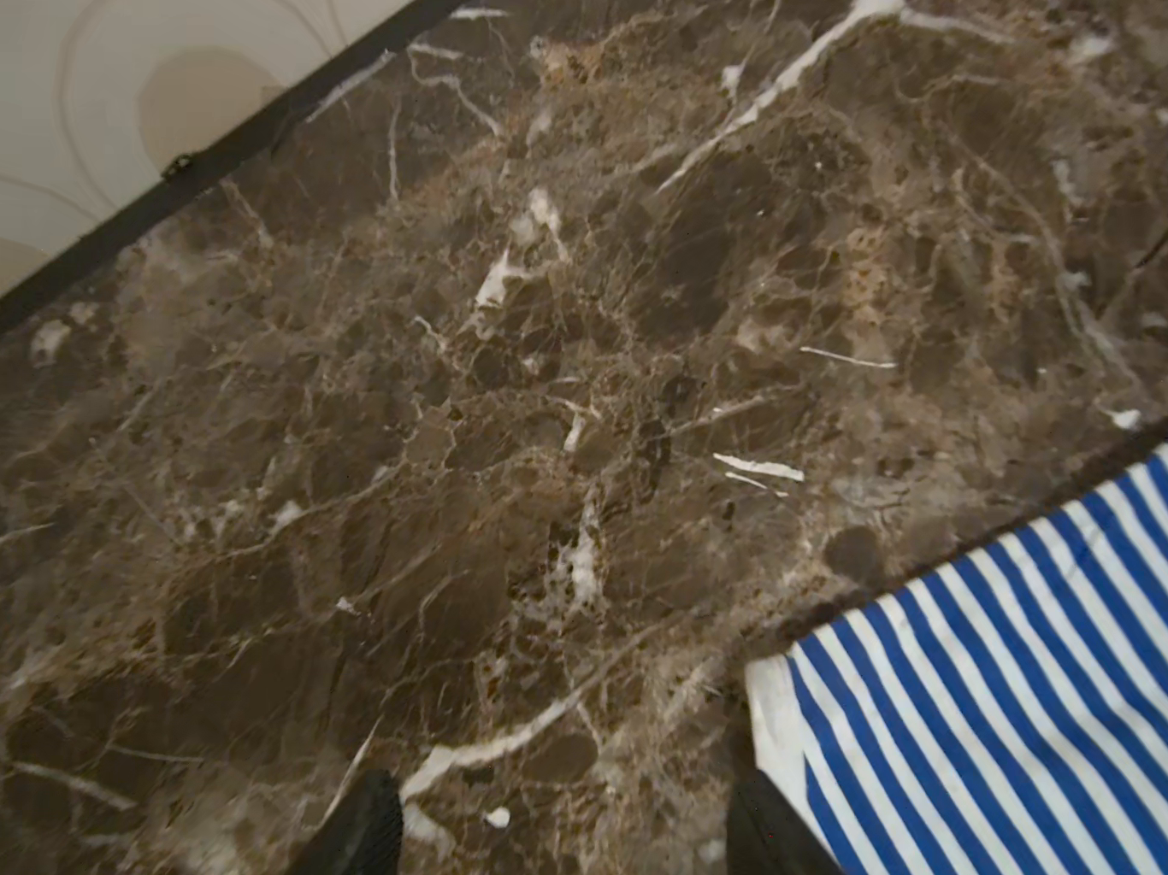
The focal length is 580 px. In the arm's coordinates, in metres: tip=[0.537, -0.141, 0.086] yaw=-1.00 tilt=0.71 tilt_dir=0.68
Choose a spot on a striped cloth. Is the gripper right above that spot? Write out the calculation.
Striped cloth: at (1074, 747)
Going straight down, the gripper lands at: (587, 725)
Error right in the picture ~ 0.126 m
Error up in the picture ~ -0.005 m
Picture right, in the arm's axes = (cos(yaw), sin(yaw)) = (cos(-1.00), sin(-1.00)) = (0.540, -0.841)
Picture up, in the arm's axes = (-sin(yaw), cos(yaw)) = (0.841, 0.540)
Move = error right * picture right + error up * picture up = 0.126 * (0.540, -0.841) + (-0.005) * (0.841, 0.540) = (0.064, -0.109) m
Target = tip + move = (0.537, -0.141) + (0.064, -0.109) = (0.601, -0.250) m
Length of the move = sqrt(0.064**2 + (-0.109)**2) = 0.126 m
Lined up (within 0.02 m)? 0.126 >= 0.02, so no
